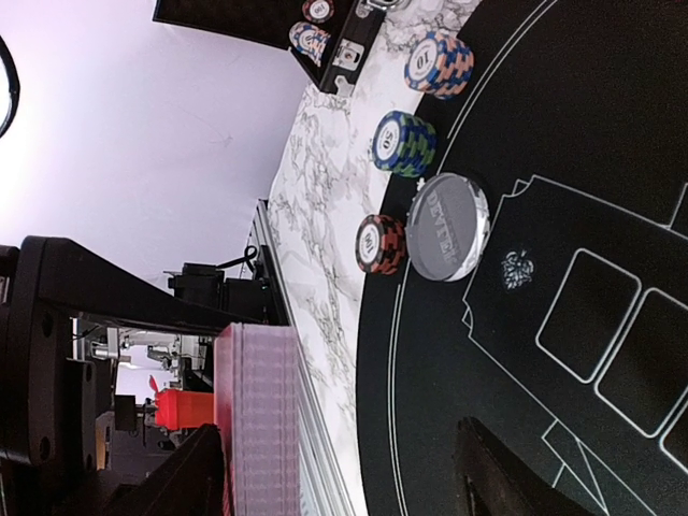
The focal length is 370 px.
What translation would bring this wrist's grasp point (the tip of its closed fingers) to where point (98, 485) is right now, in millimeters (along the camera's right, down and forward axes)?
(-91, 35, 9)

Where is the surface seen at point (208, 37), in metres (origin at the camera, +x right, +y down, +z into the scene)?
(-0.187, -0.321, 0.460)

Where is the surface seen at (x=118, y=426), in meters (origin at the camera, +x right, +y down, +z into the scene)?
(-1.965, 1.550, 2.734)

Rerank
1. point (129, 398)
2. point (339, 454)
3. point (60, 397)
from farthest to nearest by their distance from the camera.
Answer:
point (129, 398) > point (339, 454) > point (60, 397)

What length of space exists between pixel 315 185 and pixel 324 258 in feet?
0.301

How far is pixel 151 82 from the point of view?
0.481 meters

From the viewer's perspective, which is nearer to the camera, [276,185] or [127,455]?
[276,185]

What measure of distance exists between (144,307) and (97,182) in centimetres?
60.0

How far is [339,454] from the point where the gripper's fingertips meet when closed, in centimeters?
23.2

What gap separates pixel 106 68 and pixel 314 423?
22.31 inches

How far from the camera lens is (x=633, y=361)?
100 mm

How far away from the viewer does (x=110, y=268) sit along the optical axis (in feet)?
0.322

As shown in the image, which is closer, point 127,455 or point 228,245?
point 228,245

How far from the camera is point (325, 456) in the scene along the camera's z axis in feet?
1.035

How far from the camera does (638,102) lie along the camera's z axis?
103 millimetres

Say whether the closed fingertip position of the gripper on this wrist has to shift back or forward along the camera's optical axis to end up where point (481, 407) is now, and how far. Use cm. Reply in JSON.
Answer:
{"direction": "forward", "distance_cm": 7.1}

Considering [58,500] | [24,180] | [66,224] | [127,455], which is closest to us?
[58,500]

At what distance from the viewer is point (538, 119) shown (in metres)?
0.150

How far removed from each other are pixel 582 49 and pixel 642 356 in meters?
0.131

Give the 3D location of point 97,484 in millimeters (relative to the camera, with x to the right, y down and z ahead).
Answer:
(-91, 88, 103)

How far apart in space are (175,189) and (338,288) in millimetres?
427

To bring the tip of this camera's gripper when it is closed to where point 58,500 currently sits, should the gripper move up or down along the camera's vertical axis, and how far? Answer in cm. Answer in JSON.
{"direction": "down", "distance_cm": 2.8}

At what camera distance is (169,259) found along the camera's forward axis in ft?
2.301

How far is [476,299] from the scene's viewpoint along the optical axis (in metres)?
0.179

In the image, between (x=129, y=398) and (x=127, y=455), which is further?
(x=129, y=398)

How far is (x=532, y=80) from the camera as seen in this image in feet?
0.499

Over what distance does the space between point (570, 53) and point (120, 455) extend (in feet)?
12.114
